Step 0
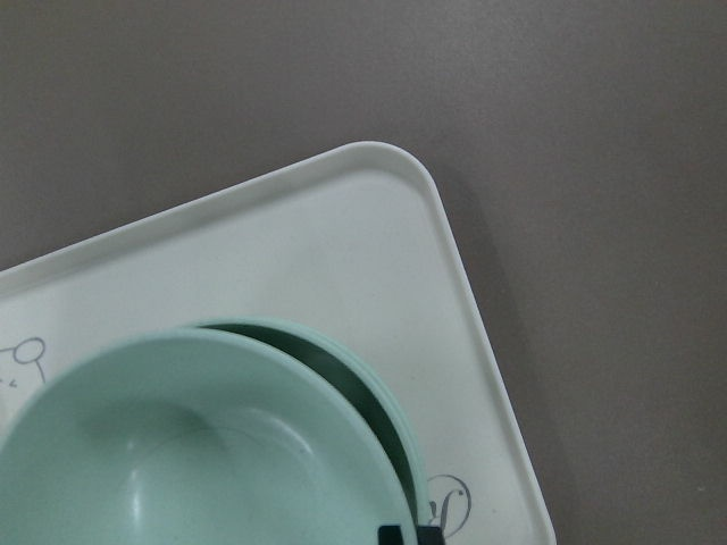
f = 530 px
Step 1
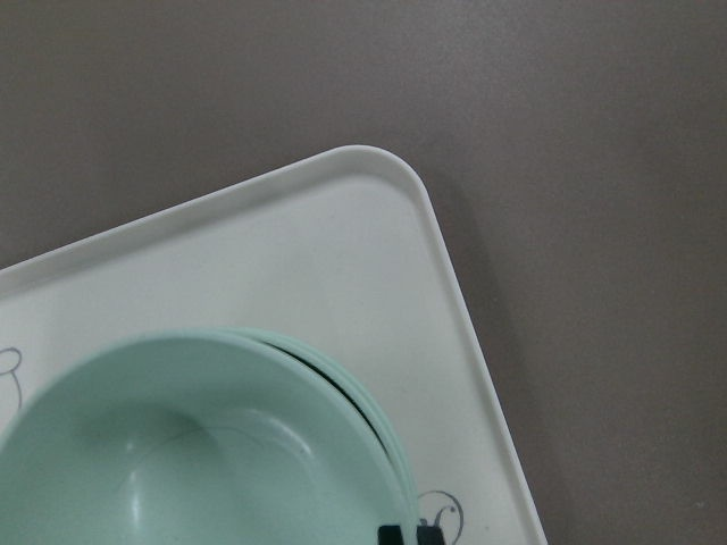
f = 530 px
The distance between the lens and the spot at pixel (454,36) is 249 millimeters.
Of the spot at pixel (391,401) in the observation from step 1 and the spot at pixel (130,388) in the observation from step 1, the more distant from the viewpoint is the spot at pixel (391,401) in the observation from step 1.
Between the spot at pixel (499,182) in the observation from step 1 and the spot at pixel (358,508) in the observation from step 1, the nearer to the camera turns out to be the spot at pixel (358,508) in the observation from step 1.
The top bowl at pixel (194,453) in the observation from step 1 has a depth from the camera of 217 millimeters.
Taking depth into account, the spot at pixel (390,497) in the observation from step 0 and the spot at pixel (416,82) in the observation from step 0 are 188 millimeters apart.
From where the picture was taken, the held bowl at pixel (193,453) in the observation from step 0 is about 216 millimeters away.
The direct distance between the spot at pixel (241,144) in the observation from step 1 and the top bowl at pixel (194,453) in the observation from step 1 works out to 145 millimeters.
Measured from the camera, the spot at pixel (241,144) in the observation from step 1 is 259 millimeters away.
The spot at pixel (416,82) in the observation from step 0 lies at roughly 257 millimeters from the camera.
